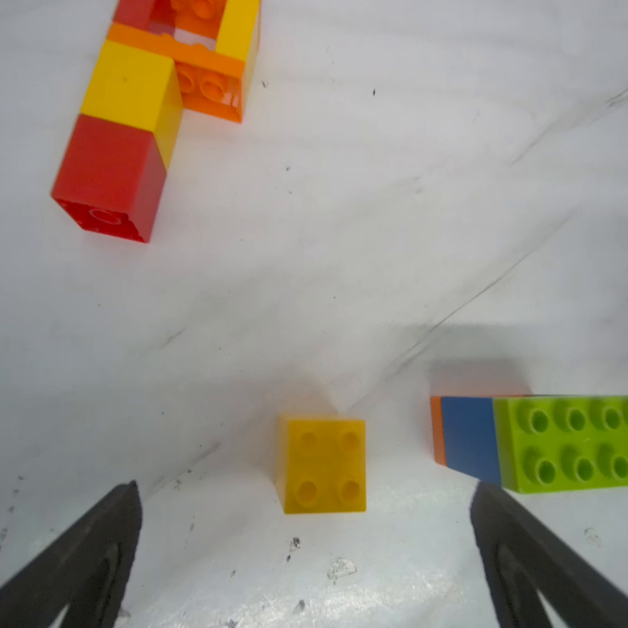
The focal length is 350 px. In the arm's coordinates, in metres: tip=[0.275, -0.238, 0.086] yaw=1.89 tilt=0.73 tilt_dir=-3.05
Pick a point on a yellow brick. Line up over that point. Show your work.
Yellow brick: at (320, 443)
Where the gripper would land: (288, 477)
Offset right in the image ≈ 0.012 m
Offset up in the image ≈ 0.011 m
Image right, in the arm's axes = (cos(yaw), sin(yaw)) = (cos(1.89), sin(1.89)) = (-0.314, 0.949)
Image up, in the arm's axes = (-sin(yaw), cos(yaw)) = (-0.949, -0.314)
Move = offset right × image right + offset up × image up = 0.012 × (-0.314, 0.949) + 0.011 × (-0.949, -0.314) = (-0.014, 0.008) m
New position = tip + move = (0.275, -0.238) + (-0.014, 0.008) = (0.261, -0.230) m
Length of the move = √((-0.014)² + 0.008²) = 0.016 m
Already lined up (within 0.02 m)? 0.016 < 0.02, so yes
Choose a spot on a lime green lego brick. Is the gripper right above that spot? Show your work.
Lime green lego brick: at (571, 443)
Where the gripper would land: (288, 477)
Offset right in the image ≈ 0.105 m
Offset up in the image ≈ 0.009 m
Image right, in the arm's axes = (cos(yaw), sin(yaw)) = (cos(1.89), sin(1.89)) = (-0.314, 0.949)
Image up, in the arm's axes = (-sin(yaw), cos(yaw)) = (-0.949, -0.314)
Move = offset right × image right + offset up × image up = 0.105 × (-0.314, 0.949) + 0.009 × (-0.949, -0.314) = (-0.042, 0.097) m
New position = tip + move = (0.275, -0.238) + (-0.042, 0.097) = (0.233, -0.141) m
Length of the move = √((-0.042)² + 0.097²) = 0.106 m
Lined up (within 0.02 m)? 0.106 ≥ 0.02, so no
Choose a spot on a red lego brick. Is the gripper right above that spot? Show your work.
Red lego brick: at (111, 177)
Where the gripper would land: (288, 477)
Offset right in the image ≈ -0.075 m
Offset up in the image ≈ 0.112 m
Image right, in the arm's axes = (cos(yaw), sin(yaw)) = (cos(1.89), sin(1.89)) = (-0.314, 0.949)
Image up, in the arm's axes = (-sin(yaw), cos(yaw)) = (-0.949, -0.314)
Move = offset right × image right + offset up × image up = -0.075 × (-0.314, 0.949) + 0.112 × (-0.949, -0.314) = (-0.083, -0.106) m
New position = tip + move = (0.275, -0.238) + (-0.083, -0.106) = (0.192, -0.344) m
Length of the move = √((-0.083)² + (-0.106)²) = 0.135 m
Lined up (within 0.02 m)? 0.135 ≥ 0.02, so no
